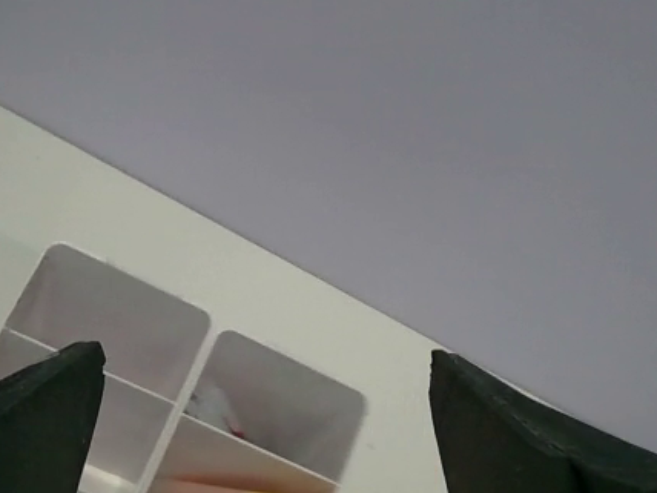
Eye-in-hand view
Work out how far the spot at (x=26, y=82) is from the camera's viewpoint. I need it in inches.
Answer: about 19.9 inches
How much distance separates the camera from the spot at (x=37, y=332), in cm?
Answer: about 33.8 centimetres
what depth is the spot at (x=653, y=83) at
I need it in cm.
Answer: about 40.8 centimetres
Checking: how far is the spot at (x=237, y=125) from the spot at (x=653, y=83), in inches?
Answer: about 11.5 inches
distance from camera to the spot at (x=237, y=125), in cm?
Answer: about 49.0 centimetres
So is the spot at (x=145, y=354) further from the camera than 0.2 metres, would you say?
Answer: yes
